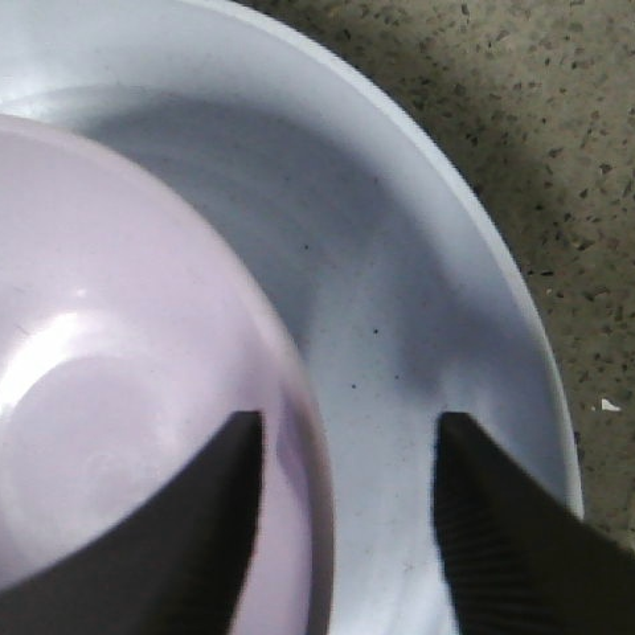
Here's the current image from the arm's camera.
What vertical correction in the tool frame aligns the tool tip with the bowl at 101,330? Roughly is fine. Tell me briefly.
Answer: Target offset 9mm up.
how much further does the gripper need to advance to be level with the bowl at 101,330
Roughly is fine. Tell me briefly.
Answer: 38mm in the pointing direction.
From the fingertips, how far forward (along the gripper axis) is the plate at 388,274? Roughly is fine. Tell me briefly.
Answer: Around 32mm to go.
Whether the bowl at 101,330 is to the gripper's right. (yes/no)
Answer: no
In the gripper's frame, where vertically is the plate at 388,274 compared with the gripper's line of pointing? Roughly is fine. Tell me briefly.
Answer: 25mm up relative to the gripper axis.
